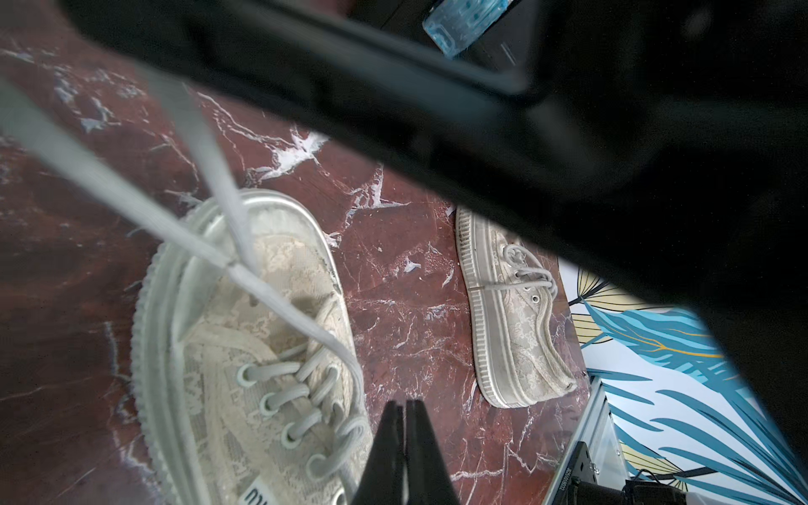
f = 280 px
**Gripper needs to face the marble. What's the shift across and up/down? Reply in plain English.**
5.9 in left and 1.1 in up.

**From the fingertips, how far forward (along the gripper axis) is the marble? Reply in plain English.**
Around 2.0 in to go.

